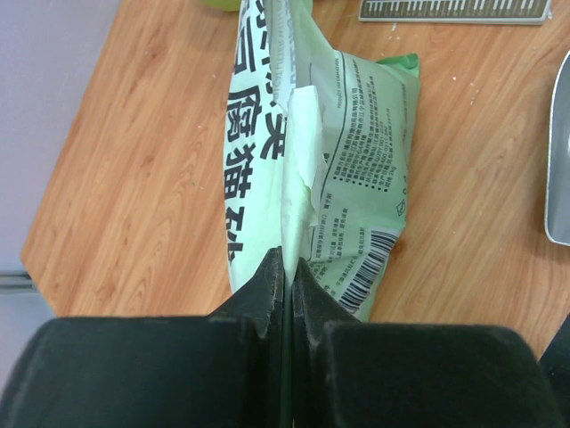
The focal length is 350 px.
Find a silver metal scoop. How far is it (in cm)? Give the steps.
Position in the image: (553, 218)
Endpoints: (557, 75), (557, 242)
Size in pixels = 242 - 75 = 167 px
Physical size ≈ 10.0 cm
Distance from the camera = focal length · physical size / size in pixels = 350 · 10.0 / 167 = 21.0 cm
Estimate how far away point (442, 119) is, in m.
0.277
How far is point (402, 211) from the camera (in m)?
0.243
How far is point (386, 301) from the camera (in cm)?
28.0
